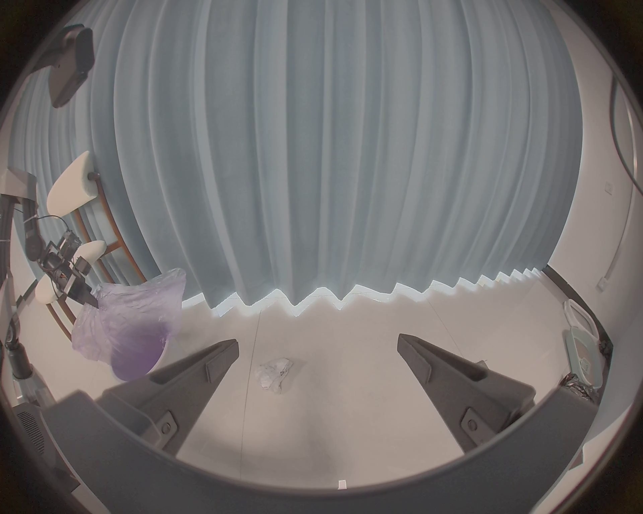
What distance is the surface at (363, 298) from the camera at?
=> 77 centimeters.
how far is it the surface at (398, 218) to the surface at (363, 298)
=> 39 centimeters.
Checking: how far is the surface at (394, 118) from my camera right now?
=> 40 centimeters.
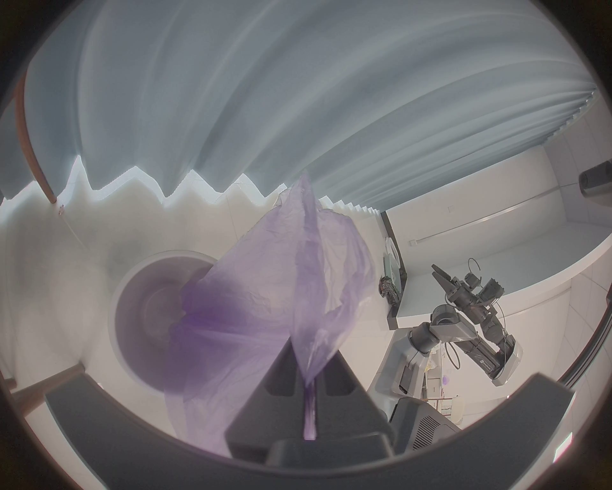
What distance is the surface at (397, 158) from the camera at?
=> 69 centimeters.
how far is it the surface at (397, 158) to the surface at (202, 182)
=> 86 centimeters.
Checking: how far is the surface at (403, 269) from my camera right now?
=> 215 centimeters.
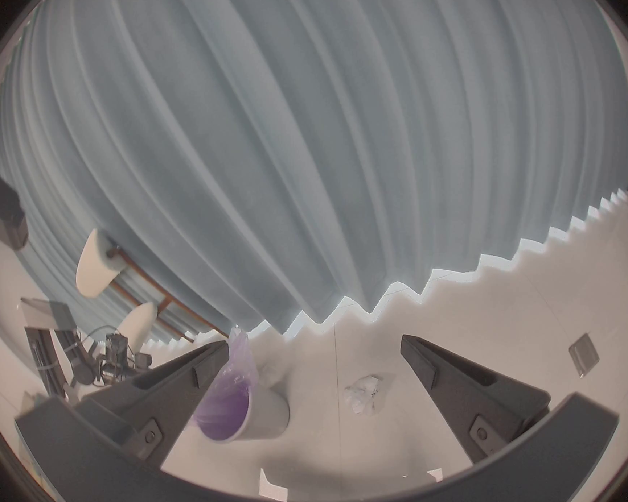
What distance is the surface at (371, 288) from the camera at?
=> 62 centimeters.
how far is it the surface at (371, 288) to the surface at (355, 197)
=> 33 centimeters.
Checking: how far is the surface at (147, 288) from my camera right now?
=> 70 centimeters.
